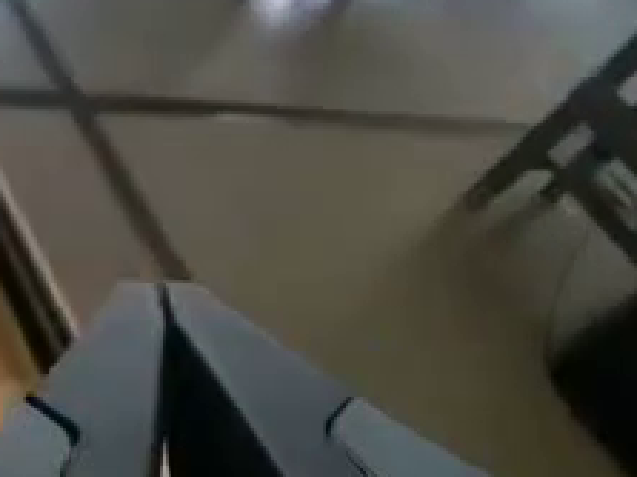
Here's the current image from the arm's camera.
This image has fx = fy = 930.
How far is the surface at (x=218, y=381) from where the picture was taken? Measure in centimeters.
The camera is 7.9 centimeters from the surface at (x=218, y=381).
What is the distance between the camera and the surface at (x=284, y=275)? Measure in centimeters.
Approximately 227.8 centimeters.
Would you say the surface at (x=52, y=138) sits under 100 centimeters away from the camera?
No.
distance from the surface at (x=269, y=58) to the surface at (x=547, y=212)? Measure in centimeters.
The distance is about 117.9 centimeters.
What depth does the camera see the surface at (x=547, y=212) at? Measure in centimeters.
Roughly 354.4 centimeters.
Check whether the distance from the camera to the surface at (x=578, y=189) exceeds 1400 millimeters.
Yes.
